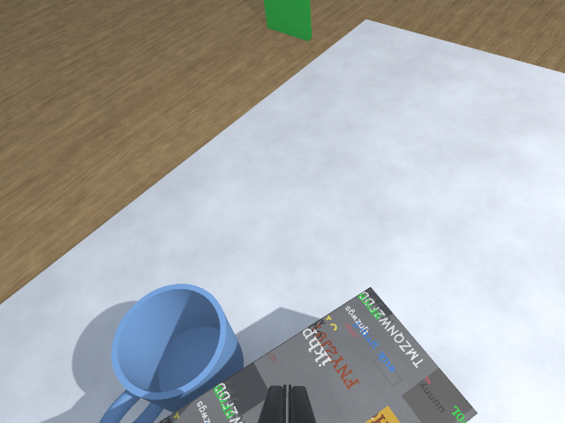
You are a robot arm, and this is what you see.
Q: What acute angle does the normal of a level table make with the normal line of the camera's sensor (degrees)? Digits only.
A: 38
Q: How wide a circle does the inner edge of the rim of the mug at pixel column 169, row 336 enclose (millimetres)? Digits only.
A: 64
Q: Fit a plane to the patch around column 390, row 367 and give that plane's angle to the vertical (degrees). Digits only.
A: 90
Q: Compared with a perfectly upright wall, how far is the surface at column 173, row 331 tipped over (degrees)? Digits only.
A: 2
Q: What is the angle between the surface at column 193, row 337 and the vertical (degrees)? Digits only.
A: 90
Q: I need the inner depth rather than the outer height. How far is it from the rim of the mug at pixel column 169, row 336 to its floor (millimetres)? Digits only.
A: 64
